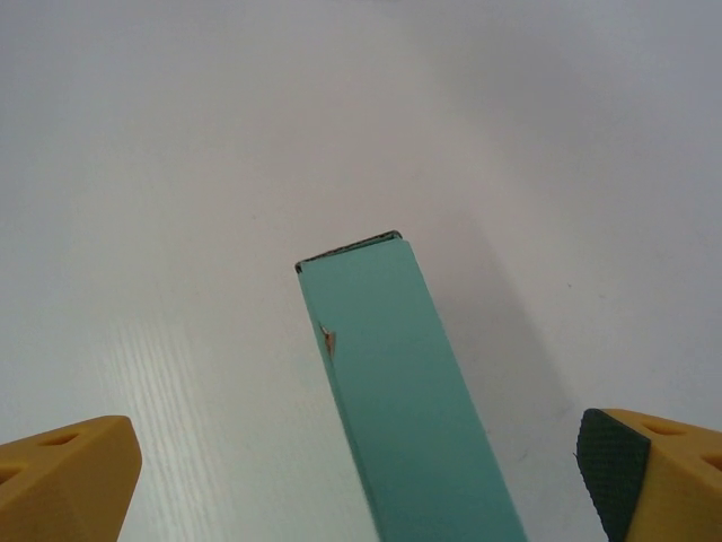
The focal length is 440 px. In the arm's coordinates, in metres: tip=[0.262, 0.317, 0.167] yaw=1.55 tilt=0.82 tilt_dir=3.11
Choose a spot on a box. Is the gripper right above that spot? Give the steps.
Box: at (408, 395)
Spot straight below the gripper: (366, 437)
Error right in the image: about 0.013 m
Error up in the image: about 0.012 m
Image right, in the arm's axes = (cos(yaw), sin(yaw)) = (cos(1.55), sin(1.55)) = (0.021, 1.000)
Image up, in the arm's axes = (-sin(yaw), cos(yaw)) = (-1.000, 0.021)
Move = error right * image right + error up * image up = 0.013 * (0.021, 1.000) + 0.012 * (-1.000, 0.021) = (-0.012, 0.013) m
Target = tip + move = (0.262, 0.317) + (-0.012, 0.013) = (0.250, 0.330) m
Length of the move = sqrt((-0.012)^2 + 0.013^2) = 0.018 m
Lined up (within 0.02 m)? 0.018 < 0.02, so yes
